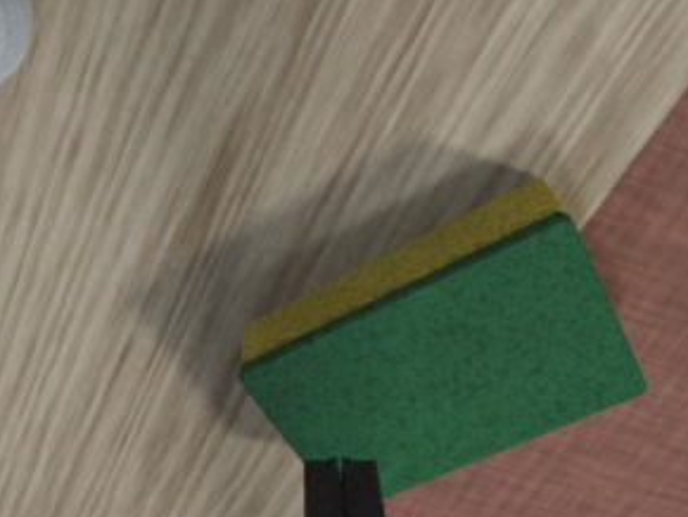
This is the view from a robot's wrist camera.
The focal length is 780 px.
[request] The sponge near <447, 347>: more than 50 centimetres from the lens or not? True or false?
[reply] false
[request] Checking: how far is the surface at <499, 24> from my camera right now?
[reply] approx. 22.8 centimetres
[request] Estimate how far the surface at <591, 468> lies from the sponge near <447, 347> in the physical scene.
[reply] approx. 11.2 centimetres
